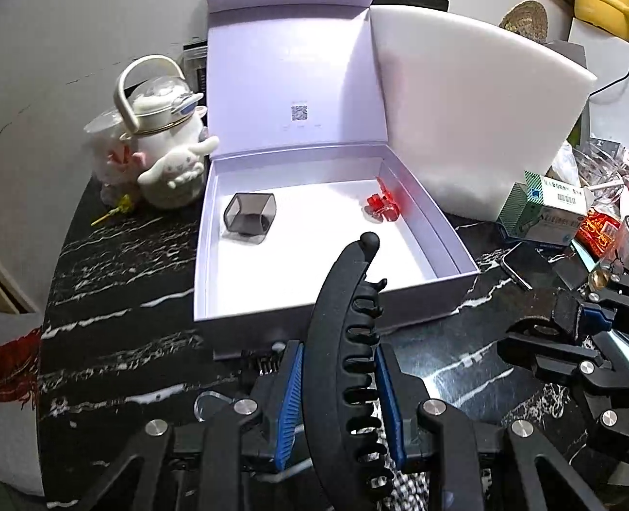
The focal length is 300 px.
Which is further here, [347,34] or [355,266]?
[347,34]

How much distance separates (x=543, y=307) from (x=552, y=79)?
0.856 feet

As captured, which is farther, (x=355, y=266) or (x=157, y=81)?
(x=157, y=81)

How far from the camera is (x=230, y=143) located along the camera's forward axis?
331 mm

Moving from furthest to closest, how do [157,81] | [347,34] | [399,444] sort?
[347,34] → [157,81] → [399,444]

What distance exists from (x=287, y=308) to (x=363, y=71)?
32.3cm

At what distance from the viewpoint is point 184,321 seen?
0.250 m

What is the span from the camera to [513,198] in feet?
1.000

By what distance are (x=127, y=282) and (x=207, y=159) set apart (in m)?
0.169

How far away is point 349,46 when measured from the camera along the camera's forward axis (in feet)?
1.069

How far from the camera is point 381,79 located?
0.340 meters

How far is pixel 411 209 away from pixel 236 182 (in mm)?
215

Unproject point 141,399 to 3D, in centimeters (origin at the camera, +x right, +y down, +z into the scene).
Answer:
(-14.6, 11.6, 19.6)

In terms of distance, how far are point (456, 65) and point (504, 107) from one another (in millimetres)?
68

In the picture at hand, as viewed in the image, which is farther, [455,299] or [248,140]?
[248,140]

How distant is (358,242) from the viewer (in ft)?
0.451

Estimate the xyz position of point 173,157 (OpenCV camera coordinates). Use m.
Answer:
(-0.153, -0.107, 0.285)

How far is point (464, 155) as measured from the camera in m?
0.310

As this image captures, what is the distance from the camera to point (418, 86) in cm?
29.4

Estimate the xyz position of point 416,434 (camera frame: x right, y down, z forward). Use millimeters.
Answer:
(27, 48, 67)

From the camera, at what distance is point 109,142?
0.295 m

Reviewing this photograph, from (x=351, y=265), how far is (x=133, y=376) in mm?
217

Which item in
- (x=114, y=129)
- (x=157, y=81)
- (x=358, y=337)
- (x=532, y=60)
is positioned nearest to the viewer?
(x=358, y=337)
